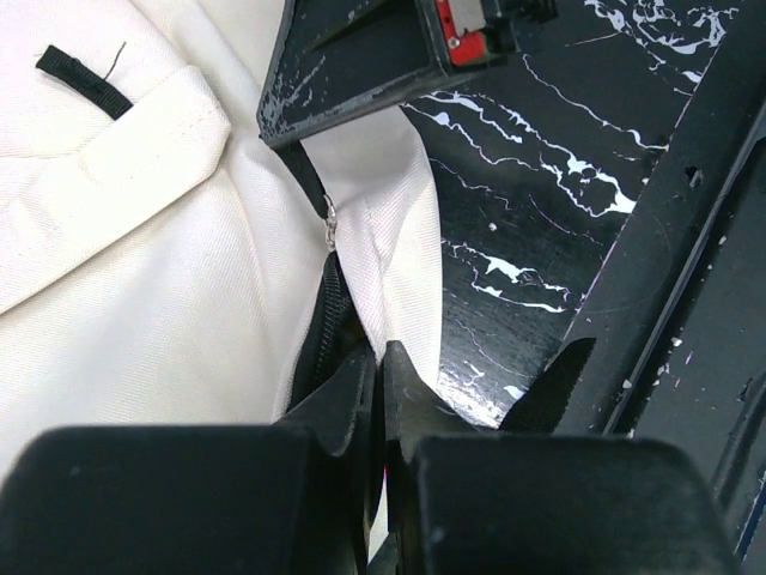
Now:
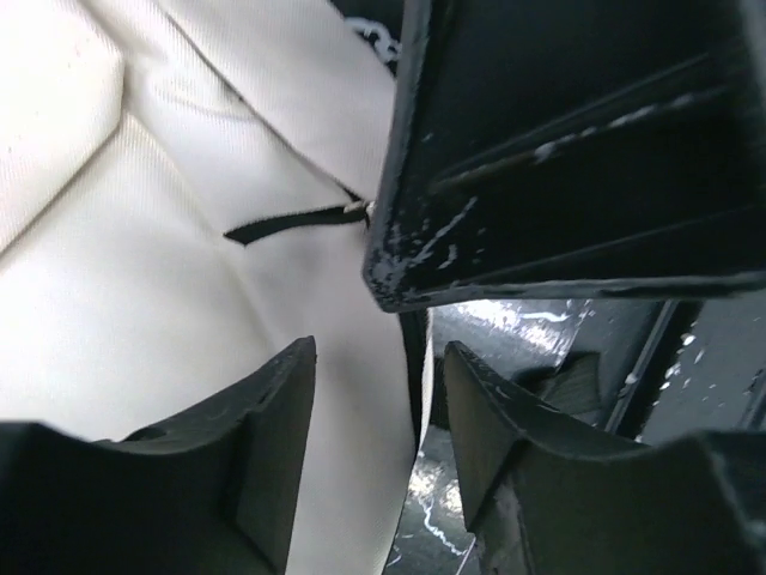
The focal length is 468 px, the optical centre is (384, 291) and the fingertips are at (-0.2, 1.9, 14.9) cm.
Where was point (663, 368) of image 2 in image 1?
[655, 366]
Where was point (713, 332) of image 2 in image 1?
[700, 338]
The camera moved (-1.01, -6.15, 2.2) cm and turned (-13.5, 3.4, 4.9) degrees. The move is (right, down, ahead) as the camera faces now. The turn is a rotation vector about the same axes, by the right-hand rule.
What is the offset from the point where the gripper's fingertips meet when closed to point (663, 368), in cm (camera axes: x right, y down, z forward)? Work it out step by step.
Match in image 1: (655, 366)
Lens distortion: small
Corrected for the turn = (655, 366) rotated by (13.5, -3.4, -4.9) degrees = (619, 233)
Disparity in y = 233 - 368 = -135 px
Pixels from centre = 233 - 291 = -58 px
Depth = (focal length * move down - pixels from centre * move ahead) / disparity = (468 * (-6.15) - (-58) * 2.2) / (-135) = (-2878.2 - (-127.6)) / (-135) = -2750.6 / (-135) = 20.4 cm
Right of the camera = (x - centre x) * depth / focal length = (663 - 384) * 20.4 / 468 = 12.2 cm
Down from the camera = (y - centre y) * depth / focal length = (368 - 291) * 20.4 / 468 = 3.4 cm
From the fingertips = (right, down, depth) - fingertips = (12.2, 3.4, 20.4) - (-0.2, 1.9, 14.9) = (12.4, 1.5, 5.5) cm
Between the fingers? no
